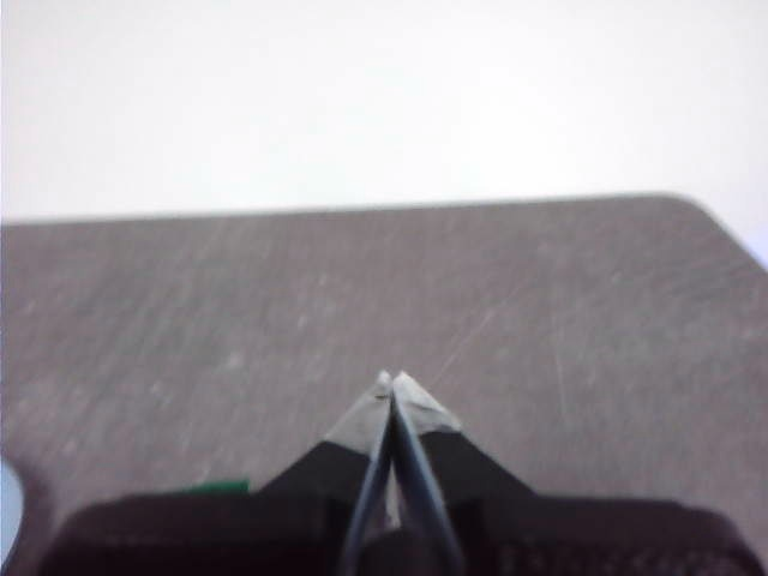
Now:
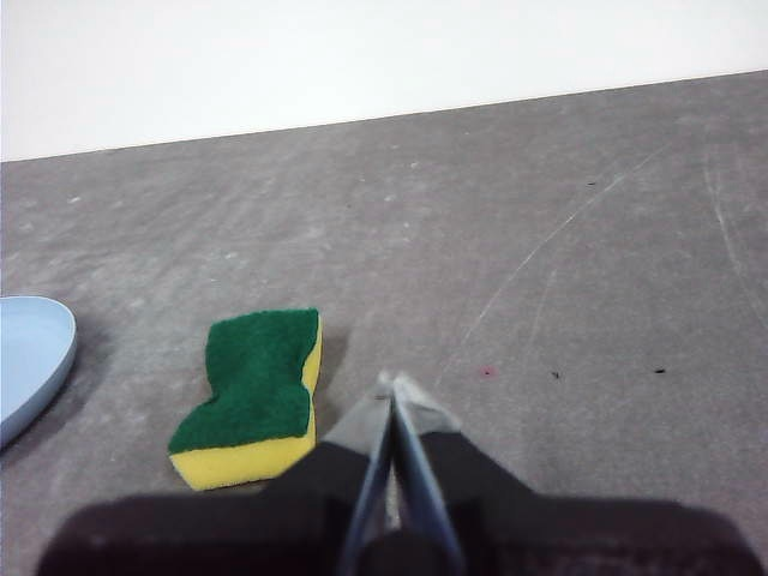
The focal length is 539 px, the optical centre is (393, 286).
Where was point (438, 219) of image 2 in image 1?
[347, 354]
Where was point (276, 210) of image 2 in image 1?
[197, 331]
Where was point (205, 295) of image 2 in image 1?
[137, 439]
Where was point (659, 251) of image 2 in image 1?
[517, 404]
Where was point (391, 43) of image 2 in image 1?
[302, 156]
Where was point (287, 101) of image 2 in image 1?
[199, 195]
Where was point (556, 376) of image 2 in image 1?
hidden
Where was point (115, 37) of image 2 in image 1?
[21, 126]
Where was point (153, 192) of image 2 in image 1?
[65, 296]
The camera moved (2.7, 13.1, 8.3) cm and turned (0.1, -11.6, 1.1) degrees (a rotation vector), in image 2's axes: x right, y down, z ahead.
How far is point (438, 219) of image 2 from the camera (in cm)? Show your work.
In image 1: (347, 354)
Lens distortion: small
Without the rotation = (347, 354) rotated by (-0.1, 11.6, -1.1) degrees = (458, 355)
Parallax in y = 355 - 219 = 136 px
Pixels from centre = 355 - 286 = 69 px
Depth = (focal length × move down - pixels from centre × move ahead) / parallax = (539 × 13.1 - 69 × 8.3) / 136 = (7060.9 - 572.7) / 136 = 6488.2 / 136 = 47.7 cm
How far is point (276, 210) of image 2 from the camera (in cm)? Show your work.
In image 1: (197, 331)
Lens distortion: small
Without the rotation = (197, 331) rotated by (-0.1, 11.6, -1.1) degrees = (314, 332)
Parallax in y = 332 - 210 = 122 px
Pixels from centre = 332 - 286 = 46 px
Depth = (focal length × move down - pixels from centre × move ahead) / parallax = (539 × 13.1 - 46 × 8.3) / 122 = (7060.9 - 381.8) / 122 = 6679.1 / 122 = 54.7 cm
